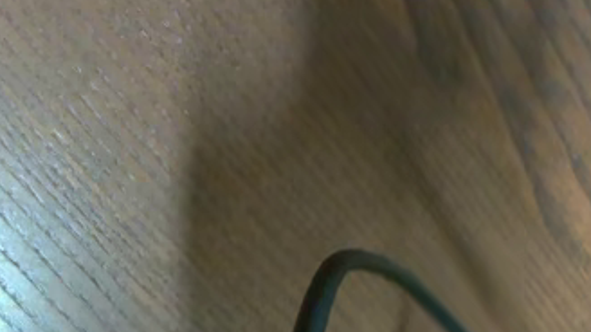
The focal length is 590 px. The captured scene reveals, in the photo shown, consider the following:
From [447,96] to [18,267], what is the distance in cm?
14.2

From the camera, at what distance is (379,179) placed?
0.624 feet

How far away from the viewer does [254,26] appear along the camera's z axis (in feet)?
0.582

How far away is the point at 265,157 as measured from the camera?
0.589 ft

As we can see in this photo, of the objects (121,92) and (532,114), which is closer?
(121,92)

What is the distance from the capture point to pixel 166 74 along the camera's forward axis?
0.171 metres

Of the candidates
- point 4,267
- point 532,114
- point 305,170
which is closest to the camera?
point 4,267

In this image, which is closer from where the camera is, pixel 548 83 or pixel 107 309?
pixel 107 309

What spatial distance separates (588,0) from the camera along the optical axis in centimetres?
21.0

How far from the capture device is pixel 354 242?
18.8 cm

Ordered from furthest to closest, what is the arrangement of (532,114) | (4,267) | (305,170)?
(532,114), (305,170), (4,267)

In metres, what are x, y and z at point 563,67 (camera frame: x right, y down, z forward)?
(0.094, -0.034, 0.208)

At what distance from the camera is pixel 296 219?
183 millimetres

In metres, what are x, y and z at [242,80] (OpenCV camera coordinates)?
(-0.016, -0.025, 0.177)

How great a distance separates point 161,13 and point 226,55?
21 millimetres

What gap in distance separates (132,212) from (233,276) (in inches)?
1.42

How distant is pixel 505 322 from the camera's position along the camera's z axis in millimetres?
205

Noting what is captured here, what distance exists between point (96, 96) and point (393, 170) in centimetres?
9.4

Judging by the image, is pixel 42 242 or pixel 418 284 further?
pixel 418 284

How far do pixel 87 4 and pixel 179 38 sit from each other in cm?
2.6

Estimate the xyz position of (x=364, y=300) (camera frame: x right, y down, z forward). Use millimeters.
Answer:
(23, 44, 190)

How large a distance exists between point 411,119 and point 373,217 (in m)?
0.034

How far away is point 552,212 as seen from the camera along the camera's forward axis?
20.9cm
